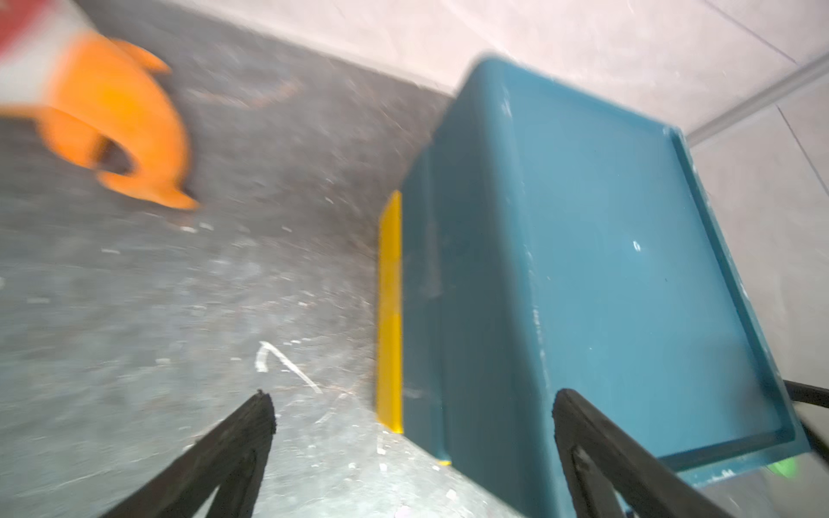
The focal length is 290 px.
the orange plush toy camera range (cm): 23.5
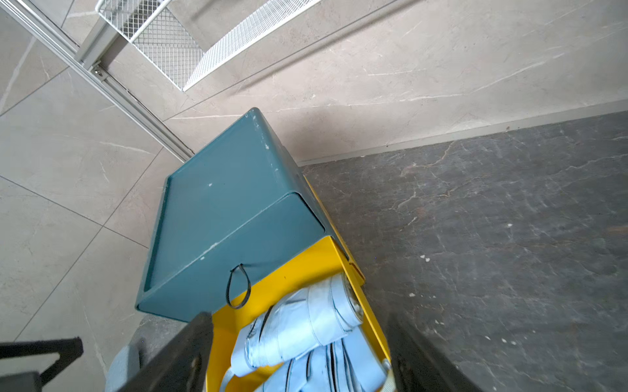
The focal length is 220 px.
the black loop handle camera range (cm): 19.0
